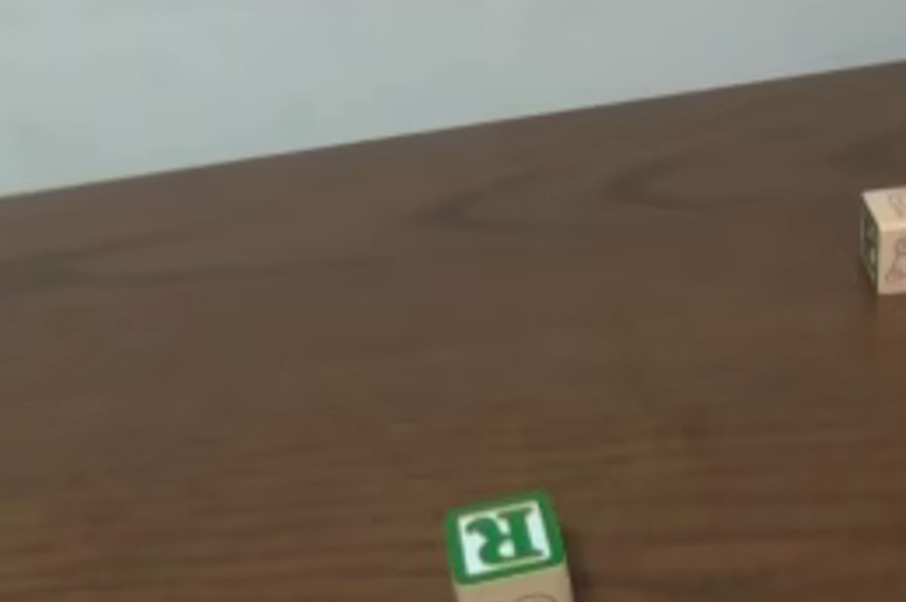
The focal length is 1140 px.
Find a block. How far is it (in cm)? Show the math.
Position in the image: (508, 551)
Edges: (455, 589), (564, 567)
Size in pixels = √((564 - 455)² + (589 - 567)²) = 111 px
Actual size ≈ 2.9 cm
Depth = focal length × actual size / size in pixels = 1140 × 2.9 / 111 = 29.8 cm
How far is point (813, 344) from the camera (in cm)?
40.9
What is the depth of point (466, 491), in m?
0.371
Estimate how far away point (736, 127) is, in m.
0.573
